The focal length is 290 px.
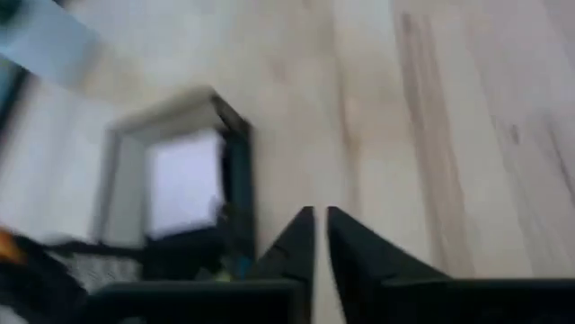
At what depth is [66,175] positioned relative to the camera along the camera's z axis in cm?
35.6

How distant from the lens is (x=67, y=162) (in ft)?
1.20

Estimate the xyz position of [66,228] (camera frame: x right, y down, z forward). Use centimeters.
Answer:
(-24.8, 6.9, 31.8)

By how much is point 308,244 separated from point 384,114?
0.558 feet

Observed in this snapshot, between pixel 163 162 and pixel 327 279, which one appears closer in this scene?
pixel 327 279

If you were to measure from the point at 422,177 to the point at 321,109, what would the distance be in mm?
99

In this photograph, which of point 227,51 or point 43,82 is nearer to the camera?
point 227,51

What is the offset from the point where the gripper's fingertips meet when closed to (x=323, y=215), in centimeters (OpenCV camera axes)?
(1.4, 1.7, 10.0)

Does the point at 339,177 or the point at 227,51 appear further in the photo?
the point at 227,51

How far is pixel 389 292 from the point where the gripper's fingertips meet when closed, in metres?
0.05

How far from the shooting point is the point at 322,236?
204mm

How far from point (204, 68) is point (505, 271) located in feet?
1.06

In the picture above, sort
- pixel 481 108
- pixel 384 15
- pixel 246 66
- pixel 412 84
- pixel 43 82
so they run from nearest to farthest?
pixel 481 108 < pixel 412 84 < pixel 384 15 < pixel 246 66 < pixel 43 82

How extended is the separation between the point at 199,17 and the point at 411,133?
31.1 cm

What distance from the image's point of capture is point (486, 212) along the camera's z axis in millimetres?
172

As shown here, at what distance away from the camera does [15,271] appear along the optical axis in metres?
0.14

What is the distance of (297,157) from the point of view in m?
0.24

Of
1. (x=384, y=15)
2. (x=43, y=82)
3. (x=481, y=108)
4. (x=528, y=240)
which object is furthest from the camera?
(x=43, y=82)

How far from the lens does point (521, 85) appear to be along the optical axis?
0.626ft

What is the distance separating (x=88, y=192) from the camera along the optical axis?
0.33 metres

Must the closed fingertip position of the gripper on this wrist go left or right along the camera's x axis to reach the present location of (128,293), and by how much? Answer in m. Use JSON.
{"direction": "left", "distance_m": 0.030}

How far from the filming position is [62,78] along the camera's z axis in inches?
16.31

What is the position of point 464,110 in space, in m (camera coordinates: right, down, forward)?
(0.121, -0.038, 0.199)

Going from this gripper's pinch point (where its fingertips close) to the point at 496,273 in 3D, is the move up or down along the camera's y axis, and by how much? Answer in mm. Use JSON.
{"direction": "down", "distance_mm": 40}

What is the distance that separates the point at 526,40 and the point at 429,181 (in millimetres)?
123

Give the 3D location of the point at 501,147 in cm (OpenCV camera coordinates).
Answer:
(13.4, -1.1, 18.2)

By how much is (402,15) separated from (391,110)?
0.311 ft
